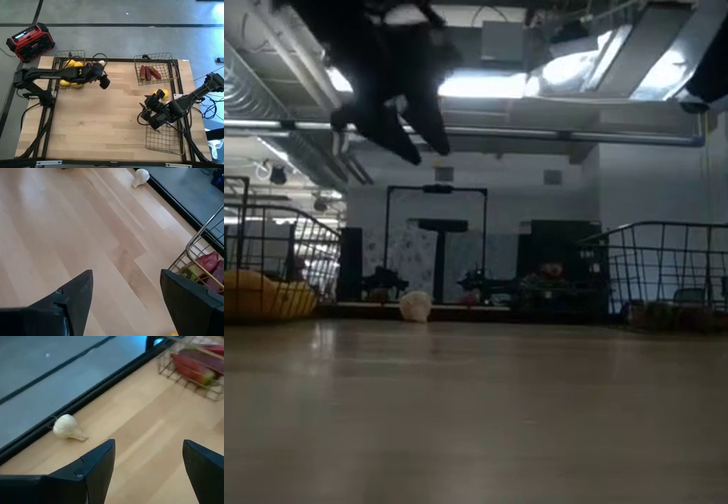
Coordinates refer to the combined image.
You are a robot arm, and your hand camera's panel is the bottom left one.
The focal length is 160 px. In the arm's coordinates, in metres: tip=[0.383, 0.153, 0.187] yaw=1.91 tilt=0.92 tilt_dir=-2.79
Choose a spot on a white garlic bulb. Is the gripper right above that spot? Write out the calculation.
White garlic bulb: at (66, 427)
Where the gripper would land: (139, 491)
Error right in the image ≈ -0.138 m
Error up in the image ≈ 0.107 m
Image right, in the arm's axes = (cos(yaw), sin(yaw)) = (cos(1.91), sin(1.91)) = (-0.333, 0.943)
Image up, in the arm's axes = (-sin(yaw), cos(yaw)) = (-0.943, -0.333)
Move = error right × image right + error up × image up = -0.138 × (-0.333, 0.943) + 0.107 × (-0.943, -0.333) = (-0.055, -0.166) m
Goal = tip + move = (0.383, 0.153) + (-0.055, -0.166) = (0.328, -0.013) m
Length of the move = √((-0.055)² + (-0.166)²) = 0.175 m
Lined up (within 0.02 m)? 0.175 ≥ 0.02, so no
